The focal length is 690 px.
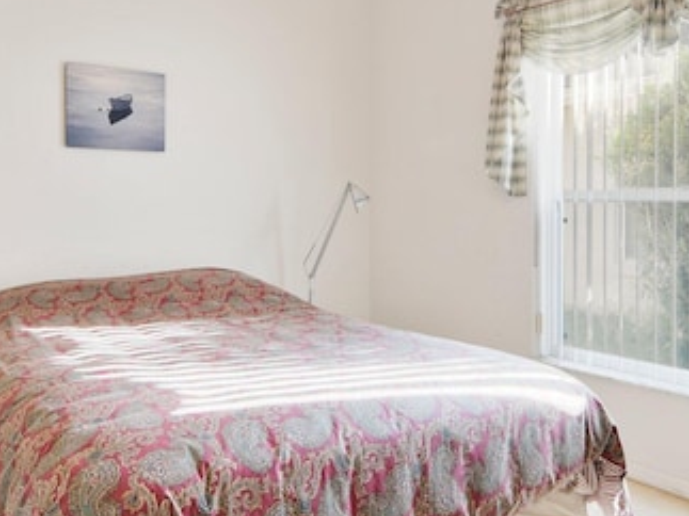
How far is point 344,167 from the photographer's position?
4.09 m

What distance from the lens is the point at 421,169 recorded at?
12.8 ft

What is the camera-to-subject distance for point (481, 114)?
3.58 metres

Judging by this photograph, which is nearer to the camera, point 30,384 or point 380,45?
point 30,384

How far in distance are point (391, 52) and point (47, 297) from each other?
2.40m

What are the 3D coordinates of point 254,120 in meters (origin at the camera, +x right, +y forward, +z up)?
(-0.49, 3.65, 0.75)

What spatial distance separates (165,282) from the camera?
10.2 ft

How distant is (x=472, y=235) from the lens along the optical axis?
3.67 m

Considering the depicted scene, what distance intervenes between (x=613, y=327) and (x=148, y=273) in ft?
6.97

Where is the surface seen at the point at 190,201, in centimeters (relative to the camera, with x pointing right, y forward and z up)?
(-79, 343, 29)

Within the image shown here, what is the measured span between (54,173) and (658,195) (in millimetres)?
2595

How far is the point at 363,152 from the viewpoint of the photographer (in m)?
4.17

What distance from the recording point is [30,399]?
67.7 inches

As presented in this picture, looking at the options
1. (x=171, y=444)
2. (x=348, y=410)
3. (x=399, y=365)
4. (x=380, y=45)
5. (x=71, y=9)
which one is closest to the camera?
(x=171, y=444)

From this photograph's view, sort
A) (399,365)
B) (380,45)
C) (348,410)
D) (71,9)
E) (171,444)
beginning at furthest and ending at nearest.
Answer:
1. (380,45)
2. (71,9)
3. (399,365)
4. (348,410)
5. (171,444)

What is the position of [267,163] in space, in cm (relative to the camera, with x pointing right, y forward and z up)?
(-43, 372, 53)

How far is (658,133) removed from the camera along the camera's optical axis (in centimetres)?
294

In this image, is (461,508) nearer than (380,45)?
Yes

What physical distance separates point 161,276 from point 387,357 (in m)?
1.34

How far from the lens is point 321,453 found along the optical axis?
156cm

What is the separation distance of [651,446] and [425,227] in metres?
1.52

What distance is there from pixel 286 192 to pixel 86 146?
3.85 ft
